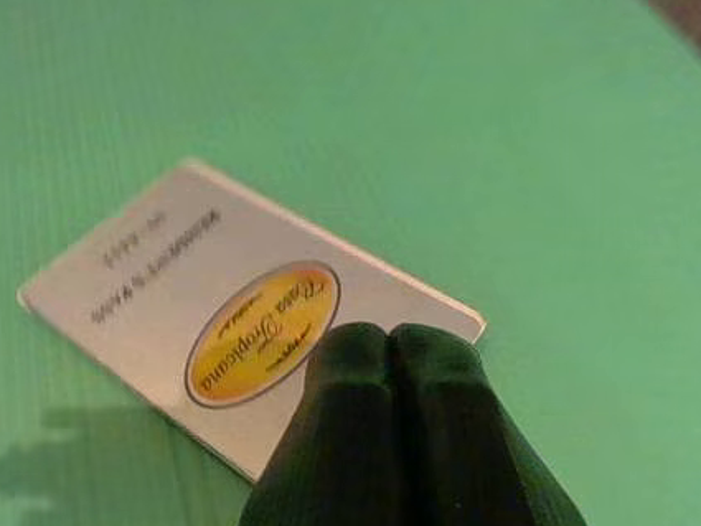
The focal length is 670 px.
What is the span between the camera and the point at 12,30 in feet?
0.652

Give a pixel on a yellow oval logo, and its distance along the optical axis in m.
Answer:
(236, 330), 0.129 m

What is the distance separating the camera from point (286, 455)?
0.245ft

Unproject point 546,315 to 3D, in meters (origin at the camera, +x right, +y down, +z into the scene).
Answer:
(0.039, 0.011, 0.132)

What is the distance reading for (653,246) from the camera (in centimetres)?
14.3

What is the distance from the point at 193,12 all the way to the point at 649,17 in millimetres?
132

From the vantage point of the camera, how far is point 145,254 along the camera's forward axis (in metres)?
0.142

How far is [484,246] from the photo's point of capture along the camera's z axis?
14.2 centimetres

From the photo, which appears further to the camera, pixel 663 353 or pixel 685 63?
pixel 685 63

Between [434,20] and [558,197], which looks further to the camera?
[434,20]

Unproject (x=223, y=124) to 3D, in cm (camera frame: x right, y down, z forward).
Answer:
(-3.2, -3.5, 16.9)

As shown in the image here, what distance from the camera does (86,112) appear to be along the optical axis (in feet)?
0.574

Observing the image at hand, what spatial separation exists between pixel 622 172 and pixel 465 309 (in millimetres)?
56

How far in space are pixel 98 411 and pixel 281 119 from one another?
0.084 meters

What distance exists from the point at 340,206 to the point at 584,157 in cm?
5.9

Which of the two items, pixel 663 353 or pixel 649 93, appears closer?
pixel 663 353

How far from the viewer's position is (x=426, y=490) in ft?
0.206

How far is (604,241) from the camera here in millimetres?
144
